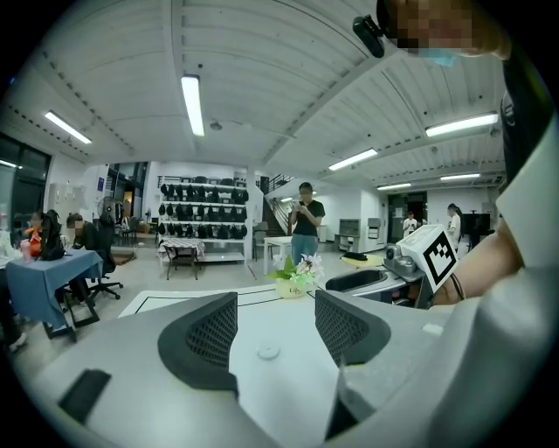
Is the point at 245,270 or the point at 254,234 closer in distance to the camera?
the point at 245,270

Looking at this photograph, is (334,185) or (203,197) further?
(334,185)

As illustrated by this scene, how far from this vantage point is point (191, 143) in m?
2.27

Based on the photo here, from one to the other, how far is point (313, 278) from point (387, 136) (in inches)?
129.73

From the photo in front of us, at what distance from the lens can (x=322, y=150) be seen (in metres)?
2.96

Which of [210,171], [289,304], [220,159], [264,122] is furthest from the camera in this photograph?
[210,171]

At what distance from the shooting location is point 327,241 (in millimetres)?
5585

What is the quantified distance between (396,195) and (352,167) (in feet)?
11.47

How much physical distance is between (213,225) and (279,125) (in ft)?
8.35

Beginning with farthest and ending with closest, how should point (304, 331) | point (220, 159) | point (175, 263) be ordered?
point (220, 159) > point (175, 263) > point (304, 331)

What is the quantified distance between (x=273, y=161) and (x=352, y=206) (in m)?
3.22

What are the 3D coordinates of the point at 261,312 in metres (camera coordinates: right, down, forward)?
(-0.054, 0.282, 0.388)

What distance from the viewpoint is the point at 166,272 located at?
2120mm

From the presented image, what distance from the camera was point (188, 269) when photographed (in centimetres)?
245.4

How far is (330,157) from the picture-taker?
325.5cm

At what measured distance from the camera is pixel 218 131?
7.428 ft

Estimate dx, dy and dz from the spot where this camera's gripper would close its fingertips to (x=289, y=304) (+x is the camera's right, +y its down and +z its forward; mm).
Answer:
(33, 230, 335)

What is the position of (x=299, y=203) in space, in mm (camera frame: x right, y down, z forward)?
(248, -277, 1550)

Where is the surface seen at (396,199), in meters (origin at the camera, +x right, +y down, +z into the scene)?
(5.195, -1.181, 4.652)

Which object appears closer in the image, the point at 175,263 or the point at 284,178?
the point at 175,263

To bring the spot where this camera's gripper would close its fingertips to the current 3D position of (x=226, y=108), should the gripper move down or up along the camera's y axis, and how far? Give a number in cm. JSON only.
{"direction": "up", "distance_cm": 198.6}

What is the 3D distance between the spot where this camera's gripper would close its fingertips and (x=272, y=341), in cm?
28.5

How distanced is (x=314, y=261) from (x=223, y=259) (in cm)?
302.6

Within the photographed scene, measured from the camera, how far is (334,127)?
6.768 feet

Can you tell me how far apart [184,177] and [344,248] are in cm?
568.6

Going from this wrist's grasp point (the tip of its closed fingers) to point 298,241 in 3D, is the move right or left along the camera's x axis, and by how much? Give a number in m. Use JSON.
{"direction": "right", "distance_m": 0.258}

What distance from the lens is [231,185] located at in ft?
9.97
